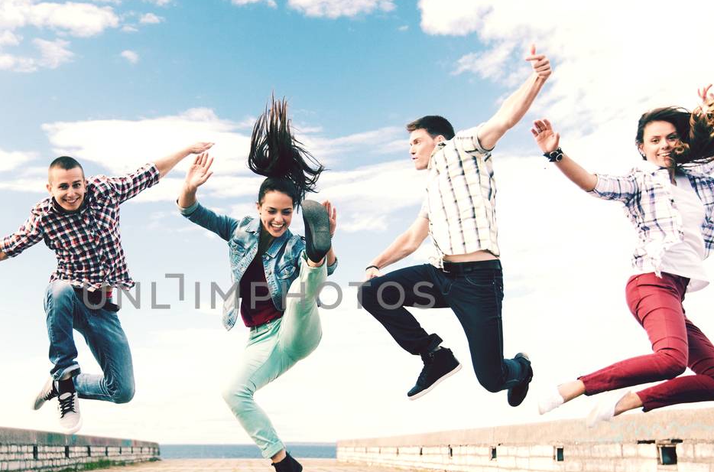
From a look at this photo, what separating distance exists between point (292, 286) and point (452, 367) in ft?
2.18

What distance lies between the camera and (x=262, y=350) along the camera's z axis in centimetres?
243

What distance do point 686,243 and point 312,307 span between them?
1287mm

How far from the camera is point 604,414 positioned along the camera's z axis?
99.4 inches

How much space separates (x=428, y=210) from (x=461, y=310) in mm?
352

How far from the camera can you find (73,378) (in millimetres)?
2440

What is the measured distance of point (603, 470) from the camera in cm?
1058

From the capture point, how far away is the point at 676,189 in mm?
2720

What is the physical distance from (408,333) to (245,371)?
590 mm

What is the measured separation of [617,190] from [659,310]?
0.42 meters

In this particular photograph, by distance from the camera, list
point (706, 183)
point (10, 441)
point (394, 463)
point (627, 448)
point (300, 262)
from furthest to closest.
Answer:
point (394, 463)
point (10, 441)
point (627, 448)
point (706, 183)
point (300, 262)

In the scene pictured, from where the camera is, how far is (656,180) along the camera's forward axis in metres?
2.71

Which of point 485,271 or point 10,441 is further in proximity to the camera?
point 10,441

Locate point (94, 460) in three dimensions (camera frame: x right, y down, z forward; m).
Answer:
(-7.60, 6.50, 20.89)

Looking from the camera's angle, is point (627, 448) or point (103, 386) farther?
point (627, 448)

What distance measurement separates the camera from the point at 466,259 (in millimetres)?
2583

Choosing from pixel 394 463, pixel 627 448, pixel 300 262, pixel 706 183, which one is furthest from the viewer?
pixel 394 463

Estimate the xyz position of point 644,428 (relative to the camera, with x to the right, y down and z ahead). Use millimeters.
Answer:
(3293, 2237, 9155)

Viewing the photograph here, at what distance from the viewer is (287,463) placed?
2468mm

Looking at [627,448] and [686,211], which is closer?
[686,211]

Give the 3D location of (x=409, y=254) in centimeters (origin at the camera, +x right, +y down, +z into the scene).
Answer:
(17, 6, 258)

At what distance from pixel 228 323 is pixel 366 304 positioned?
0.48m

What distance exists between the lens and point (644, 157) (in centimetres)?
272
